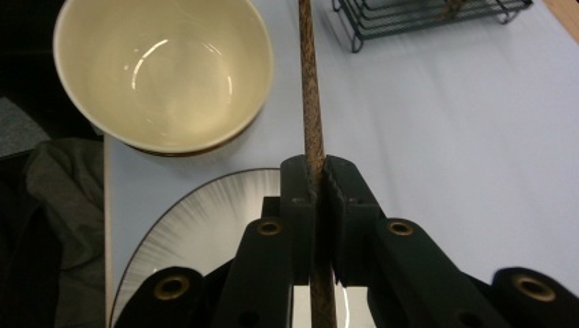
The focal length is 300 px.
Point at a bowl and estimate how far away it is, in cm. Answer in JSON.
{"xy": [165, 62], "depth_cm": 22.5}
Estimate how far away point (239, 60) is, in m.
0.219
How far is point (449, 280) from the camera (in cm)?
5.4
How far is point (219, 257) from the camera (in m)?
0.210
